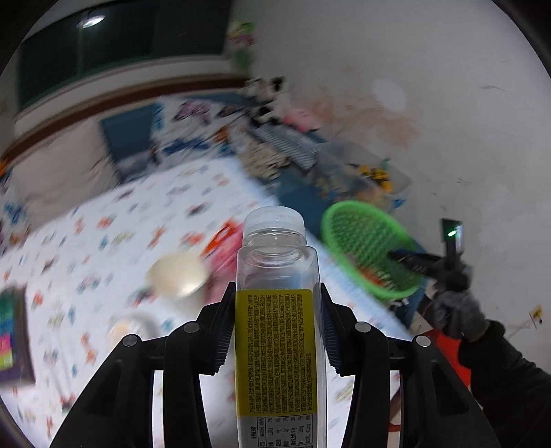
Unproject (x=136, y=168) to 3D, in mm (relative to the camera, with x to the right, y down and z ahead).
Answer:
(-778, -375, 970)

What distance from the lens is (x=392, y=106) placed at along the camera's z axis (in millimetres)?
769

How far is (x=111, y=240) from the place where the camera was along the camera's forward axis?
0.324 metres

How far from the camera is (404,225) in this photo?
0.975 m

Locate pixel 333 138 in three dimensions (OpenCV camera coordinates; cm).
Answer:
(34.4, -56.5, 111.9)

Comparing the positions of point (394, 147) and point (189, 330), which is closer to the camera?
point (189, 330)

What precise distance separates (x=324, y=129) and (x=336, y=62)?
0.434m

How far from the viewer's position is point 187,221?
1.286 ft

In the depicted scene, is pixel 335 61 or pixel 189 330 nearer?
pixel 189 330

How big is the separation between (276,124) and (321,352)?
4.308 feet

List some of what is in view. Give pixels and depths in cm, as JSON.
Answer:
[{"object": "white cap", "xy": [274, 220], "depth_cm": 12.2}, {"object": "white cartoon-print cloth", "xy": [114, 241], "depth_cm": 32.4}, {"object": "cream paper cup", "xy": [177, 277], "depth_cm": 22.9}]

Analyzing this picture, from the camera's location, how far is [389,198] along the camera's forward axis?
71.4cm

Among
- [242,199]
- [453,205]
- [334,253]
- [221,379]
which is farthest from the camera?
[453,205]

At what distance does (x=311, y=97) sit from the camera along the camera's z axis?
1094mm

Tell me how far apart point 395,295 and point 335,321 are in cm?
32.8

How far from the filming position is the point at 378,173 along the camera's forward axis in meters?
0.880

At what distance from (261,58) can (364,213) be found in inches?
58.61

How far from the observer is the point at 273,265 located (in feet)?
0.328
